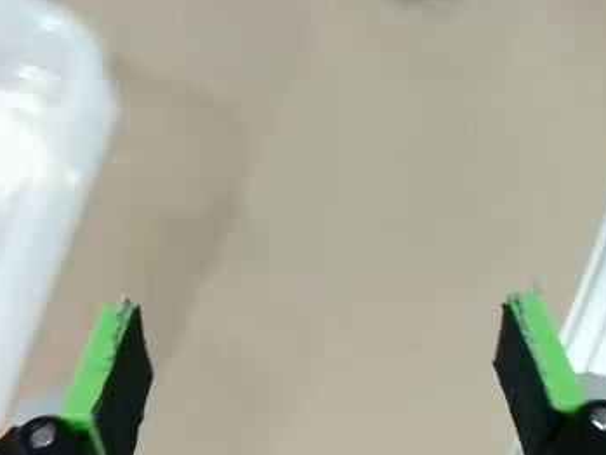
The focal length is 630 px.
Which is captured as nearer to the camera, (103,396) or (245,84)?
(103,396)

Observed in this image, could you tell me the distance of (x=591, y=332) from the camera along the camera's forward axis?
58.0cm

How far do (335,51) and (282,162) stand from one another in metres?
0.095

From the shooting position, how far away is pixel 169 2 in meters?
0.479

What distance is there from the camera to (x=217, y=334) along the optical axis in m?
0.457

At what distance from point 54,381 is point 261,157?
0.240 m

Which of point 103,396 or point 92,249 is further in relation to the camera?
point 92,249

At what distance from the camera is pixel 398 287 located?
0.451 meters

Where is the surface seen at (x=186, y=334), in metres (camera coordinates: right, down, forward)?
(-0.086, 0.079, 0.458)

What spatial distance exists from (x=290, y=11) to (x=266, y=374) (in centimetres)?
27.7

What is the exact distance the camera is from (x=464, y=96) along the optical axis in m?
0.457

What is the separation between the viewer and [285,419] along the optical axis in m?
0.449

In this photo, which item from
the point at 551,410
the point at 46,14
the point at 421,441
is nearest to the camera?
the point at 551,410

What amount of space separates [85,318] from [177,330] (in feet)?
0.246

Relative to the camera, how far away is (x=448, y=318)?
0.447m

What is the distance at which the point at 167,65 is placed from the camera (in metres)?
0.475

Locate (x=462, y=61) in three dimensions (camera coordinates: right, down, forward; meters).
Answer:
(0.122, -0.126, 0.459)

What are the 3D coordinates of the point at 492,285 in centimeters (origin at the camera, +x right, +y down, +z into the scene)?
(13.8, 4.3, 44.6)

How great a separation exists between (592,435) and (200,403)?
0.393m

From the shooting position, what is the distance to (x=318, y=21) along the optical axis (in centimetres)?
46.9

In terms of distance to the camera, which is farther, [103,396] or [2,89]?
[2,89]

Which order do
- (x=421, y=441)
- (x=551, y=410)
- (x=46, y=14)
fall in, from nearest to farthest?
(x=551, y=410) < (x=46, y=14) < (x=421, y=441)

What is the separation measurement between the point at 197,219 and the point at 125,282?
0.073 metres
